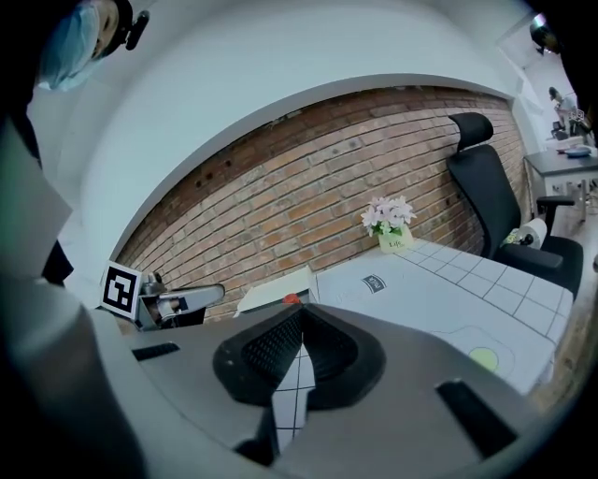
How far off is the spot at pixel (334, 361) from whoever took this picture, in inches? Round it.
3

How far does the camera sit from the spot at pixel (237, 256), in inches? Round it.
25

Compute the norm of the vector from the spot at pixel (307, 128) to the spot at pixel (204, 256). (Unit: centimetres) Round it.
80

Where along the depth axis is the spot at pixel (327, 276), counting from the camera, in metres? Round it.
0.54

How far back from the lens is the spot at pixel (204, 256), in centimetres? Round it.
66

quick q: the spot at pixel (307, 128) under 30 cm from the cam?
Nope.

